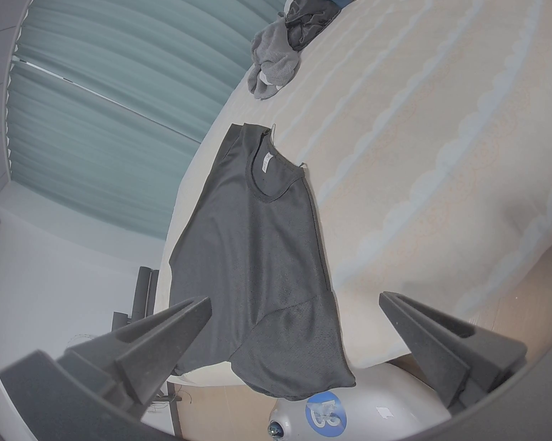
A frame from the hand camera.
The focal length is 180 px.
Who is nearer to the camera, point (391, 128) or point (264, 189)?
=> point (391, 128)
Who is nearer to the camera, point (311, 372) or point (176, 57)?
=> point (311, 372)
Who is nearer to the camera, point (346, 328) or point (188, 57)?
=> point (346, 328)
